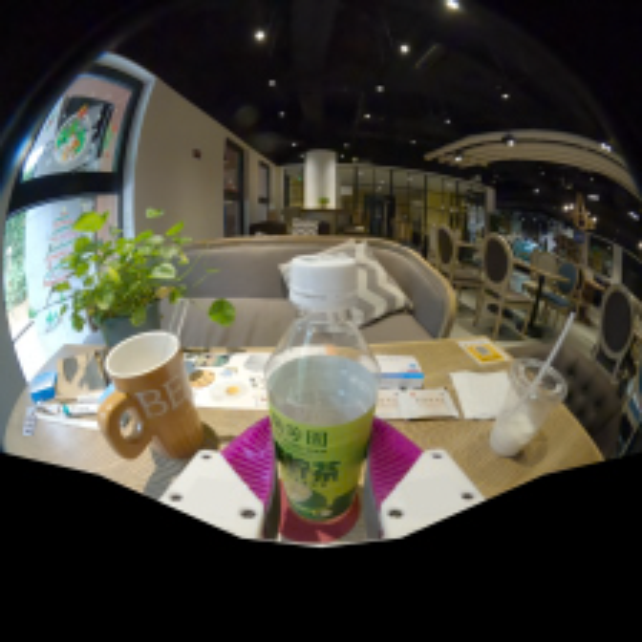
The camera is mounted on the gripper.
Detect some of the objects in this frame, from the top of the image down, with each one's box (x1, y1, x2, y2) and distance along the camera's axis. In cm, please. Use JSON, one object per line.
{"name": "white cylindrical lamp", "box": [304, 149, 338, 209], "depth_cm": 438.3}
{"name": "wooden chair", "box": [436, 226, 481, 298], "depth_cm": 257.9}
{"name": "wooden chair", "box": [473, 232, 533, 338], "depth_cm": 181.8}
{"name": "gray sofa", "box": [181, 235, 456, 347], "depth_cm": 130.4}
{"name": "gray zigzag pillow", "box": [278, 241, 413, 327], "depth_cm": 111.2}
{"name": "brown ceramic mug", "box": [97, 332, 203, 459], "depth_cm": 17.0}
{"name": "yellow card", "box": [459, 338, 510, 364], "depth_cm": 46.7}
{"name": "white paper menu", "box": [186, 353, 459, 418], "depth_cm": 36.7}
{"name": "white napkin", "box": [450, 373, 510, 418], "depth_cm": 33.6}

